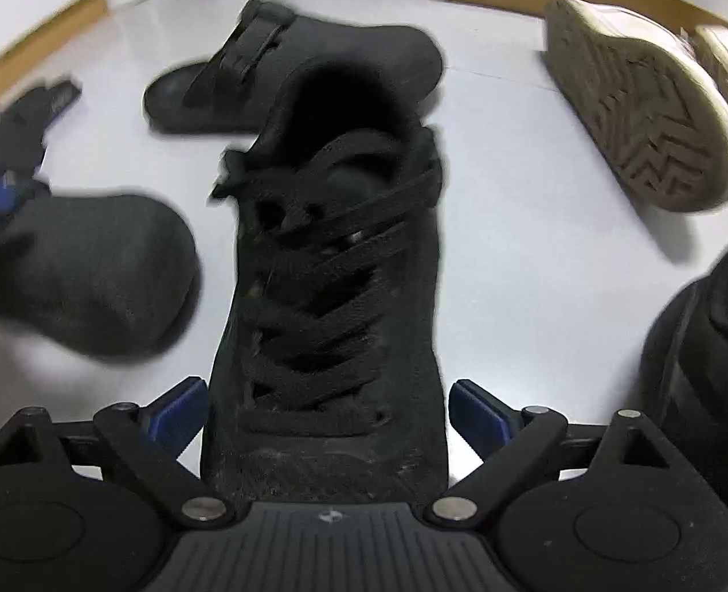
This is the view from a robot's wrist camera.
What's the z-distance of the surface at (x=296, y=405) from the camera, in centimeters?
11.8 centimeters.

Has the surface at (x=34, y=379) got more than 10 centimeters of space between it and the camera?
Yes.

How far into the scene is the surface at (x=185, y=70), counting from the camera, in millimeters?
365 millimeters.

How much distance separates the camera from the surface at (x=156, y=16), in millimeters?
655 millimeters.

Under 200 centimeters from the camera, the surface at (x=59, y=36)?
Yes.

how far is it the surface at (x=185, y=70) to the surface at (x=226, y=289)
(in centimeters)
26.8 centimeters.

